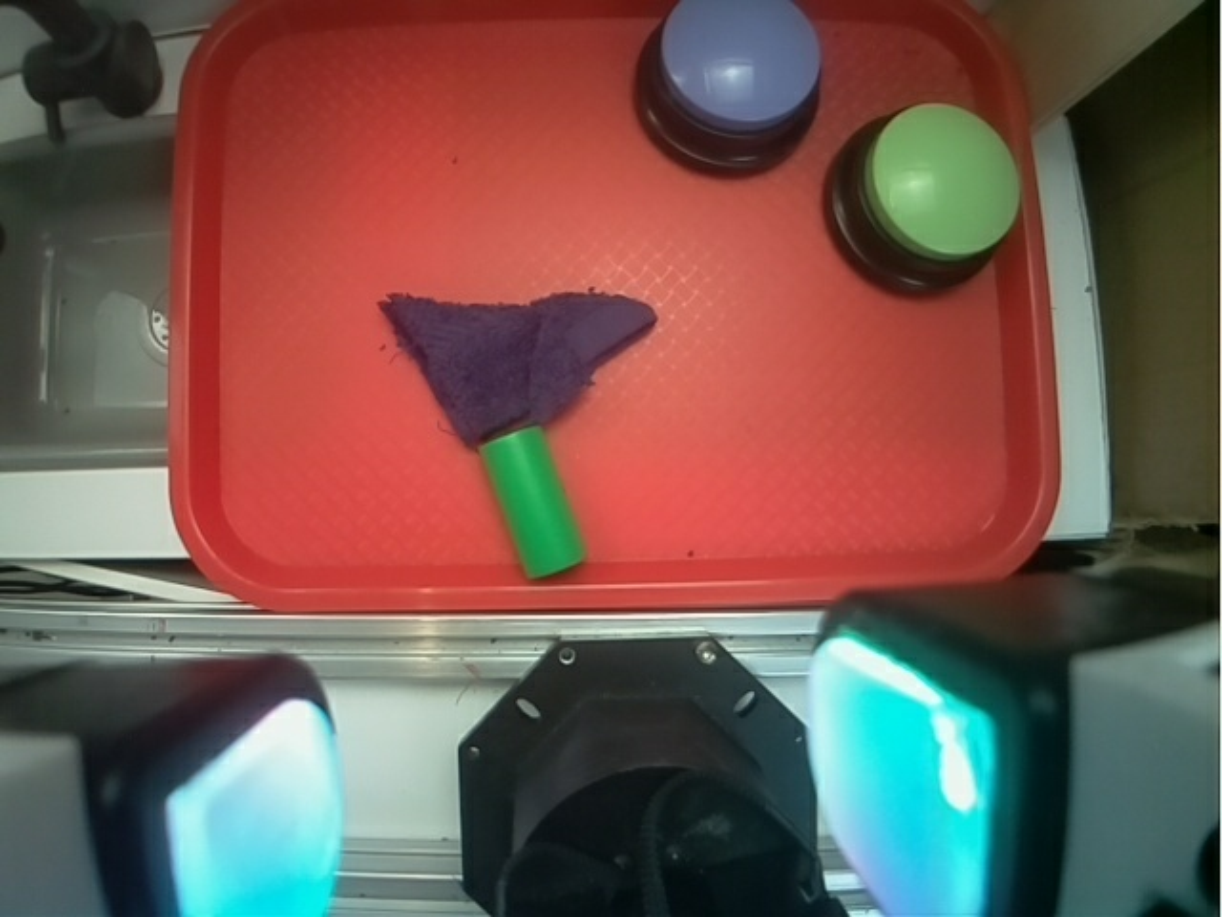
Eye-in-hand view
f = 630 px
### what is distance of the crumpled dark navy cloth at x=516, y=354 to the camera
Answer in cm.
27.1 cm

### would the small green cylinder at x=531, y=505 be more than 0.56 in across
Yes

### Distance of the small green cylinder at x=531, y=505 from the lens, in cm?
26.4 cm

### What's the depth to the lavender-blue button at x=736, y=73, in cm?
26.0 cm

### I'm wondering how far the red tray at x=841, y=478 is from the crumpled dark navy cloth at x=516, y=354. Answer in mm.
159 mm

